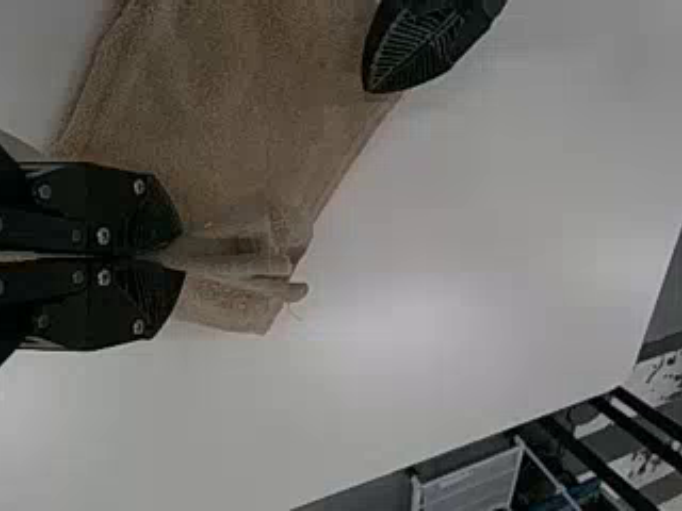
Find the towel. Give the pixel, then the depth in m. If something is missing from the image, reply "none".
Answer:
(233,118), 0.29 m
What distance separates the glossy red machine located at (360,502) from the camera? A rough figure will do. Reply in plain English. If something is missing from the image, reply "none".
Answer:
none
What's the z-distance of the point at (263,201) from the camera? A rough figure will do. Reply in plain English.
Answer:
Estimated at 0.32 m.
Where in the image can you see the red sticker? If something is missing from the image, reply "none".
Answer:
none
